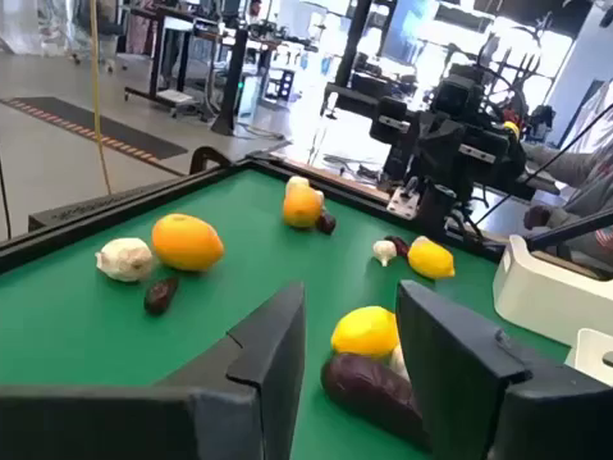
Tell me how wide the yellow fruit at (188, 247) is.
Approximately 69 millimetres.

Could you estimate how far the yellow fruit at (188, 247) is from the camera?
Close to 423 millimetres.

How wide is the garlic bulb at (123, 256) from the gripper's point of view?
About 49 millimetres.

